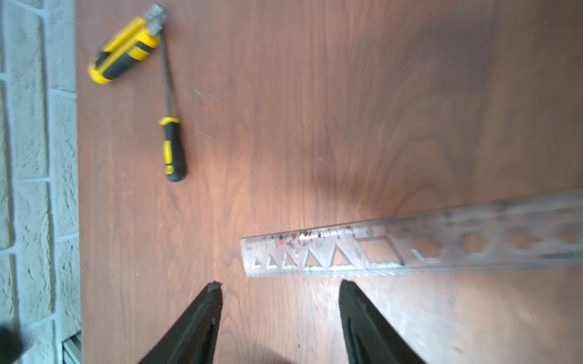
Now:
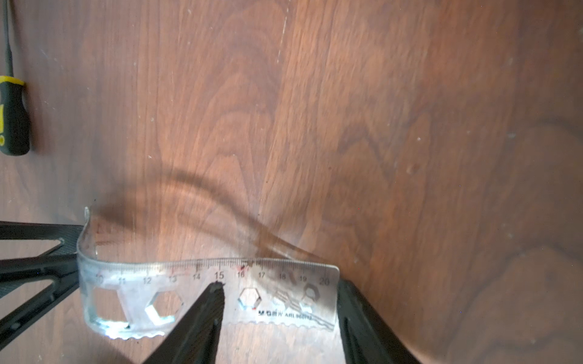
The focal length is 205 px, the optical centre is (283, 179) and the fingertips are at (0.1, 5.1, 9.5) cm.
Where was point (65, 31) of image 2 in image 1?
[220, 70]
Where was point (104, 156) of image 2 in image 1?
[263, 169]
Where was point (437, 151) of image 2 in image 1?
out of view
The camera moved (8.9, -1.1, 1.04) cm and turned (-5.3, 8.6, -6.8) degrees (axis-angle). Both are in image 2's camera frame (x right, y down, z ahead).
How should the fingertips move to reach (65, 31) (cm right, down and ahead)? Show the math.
In image 1: (220, 70)
Lens distortion: small
Without the rotation = (220, 70) rotated by (5.3, -8.6, 6.8) degrees = (196, 27)
Disparity in x = 196 - 65 = 131 px
Pixels from centre = 196 - 283 = -87 px
Depth = (focal length * move right - pixels from centre * move ahead) / disparity = (205 * 8.9 - (-87) * 1.04) / 131 = (1824.5 - (-90.48)) / 131 = 1914.98 / 131 = 14.6 cm
Right of the camera: about -15.7 cm
Down from the camera: about -9.9 cm
From the fingertips = (right, down, depth) - fingertips = (-15.7, -9.9, 14.6) - (0.1, 5.1, 9.5) = (-15.8, -15.0, 5.1) cm
Would closing now pinch that exact spot? no
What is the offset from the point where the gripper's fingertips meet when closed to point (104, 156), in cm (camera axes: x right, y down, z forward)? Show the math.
In image 1: (263, 169)
Lens distortion: small
Without the rotation = (263, 169) rotated by (5.3, -8.6, 6.8) degrees = (233, 145)
Disparity in x = 233 - 104 = 129 px
Pixels from centre = 233 - 283 = -50 px
Depth = (focal length * move right - pixels from centre * move ahead) / disparity = (205 * 8.9 - (-50) * 1.04) / 129 = (1824.5 - (-52)) / 129 = 1876.5 / 129 = 14.5 cm
Right of the camera = (x - centre x) * depth / focal length = (104 - 283) * 14.5 / 205 = -12.7 cm
Down from the camera = (y - centre y) * depth / focal length = (156 - 179) * 14.5 / 205 = -1.6 cm
From the fingertips = (right, down, depth) - fingertips = (-12.7, -1.6, 14.5) - (0.1, 5.1, 9.5) = (-12.8, -6.7, 5.0) cm
Would closing now pinch that exact spot? no
